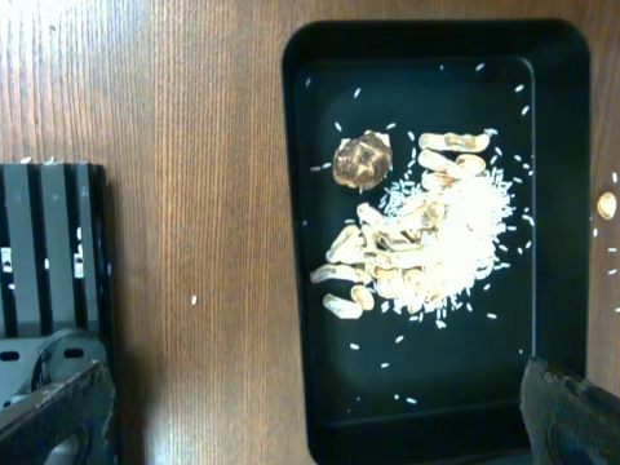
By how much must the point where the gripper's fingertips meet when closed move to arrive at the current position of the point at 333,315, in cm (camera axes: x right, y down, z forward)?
(1.5, 2.3, 19.1)

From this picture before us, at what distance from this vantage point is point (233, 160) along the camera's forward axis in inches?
10.67

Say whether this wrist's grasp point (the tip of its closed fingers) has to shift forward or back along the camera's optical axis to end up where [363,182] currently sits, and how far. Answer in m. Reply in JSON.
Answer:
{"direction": "forward", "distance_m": 0.167}

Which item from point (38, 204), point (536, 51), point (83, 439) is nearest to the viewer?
point (83, 439)

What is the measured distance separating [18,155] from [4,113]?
0.026 m

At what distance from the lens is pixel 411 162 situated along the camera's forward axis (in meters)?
0.278

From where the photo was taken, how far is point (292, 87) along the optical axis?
265 millimetres

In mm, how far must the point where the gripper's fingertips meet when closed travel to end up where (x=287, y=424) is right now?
224

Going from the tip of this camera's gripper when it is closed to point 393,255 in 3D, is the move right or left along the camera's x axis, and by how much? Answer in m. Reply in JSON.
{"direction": "right", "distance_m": 0.054}

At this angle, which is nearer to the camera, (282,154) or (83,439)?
(83,439)

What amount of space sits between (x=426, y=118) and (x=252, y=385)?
0.216 metres

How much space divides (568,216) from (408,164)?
0.111 metres

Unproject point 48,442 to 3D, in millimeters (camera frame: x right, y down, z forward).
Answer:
(-46, 37, 74)

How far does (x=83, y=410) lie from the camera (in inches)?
3.30

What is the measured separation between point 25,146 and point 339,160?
0.192 metres

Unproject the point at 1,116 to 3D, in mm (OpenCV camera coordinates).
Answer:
(-185, -69, 254)

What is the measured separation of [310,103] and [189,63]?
7.9 cm

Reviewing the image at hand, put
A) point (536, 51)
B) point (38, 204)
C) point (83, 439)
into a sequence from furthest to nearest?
1. point (536, 51)
2. point (38, 204)
3. point (83, 439)

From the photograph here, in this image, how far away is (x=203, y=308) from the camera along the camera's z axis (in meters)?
0.279

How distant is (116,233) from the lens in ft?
0.882

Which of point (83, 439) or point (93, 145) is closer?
point (83, 439)

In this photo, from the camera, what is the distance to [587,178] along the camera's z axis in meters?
0.257

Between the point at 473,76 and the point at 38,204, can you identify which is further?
the point at 473,76

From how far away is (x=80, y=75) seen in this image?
257 mm

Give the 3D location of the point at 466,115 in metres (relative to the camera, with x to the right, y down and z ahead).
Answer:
(0.106, -0.079, 0.280)

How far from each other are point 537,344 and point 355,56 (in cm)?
24.2

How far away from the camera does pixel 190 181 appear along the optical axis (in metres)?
0.270
